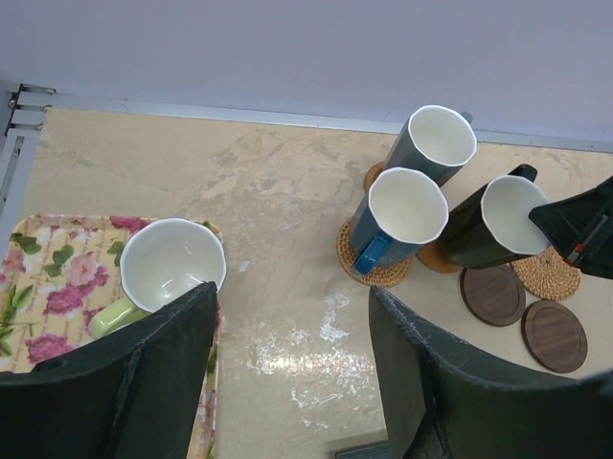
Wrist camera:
Operator: Should a centred tool travel away from or towards the right side of the frame to grab the black cup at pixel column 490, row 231? Format: JSON
Robot: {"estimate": "towards"}
Operator: Is the black cup farther from the right or left edge of the photo? Format: JSON
Robot: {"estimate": "left"}
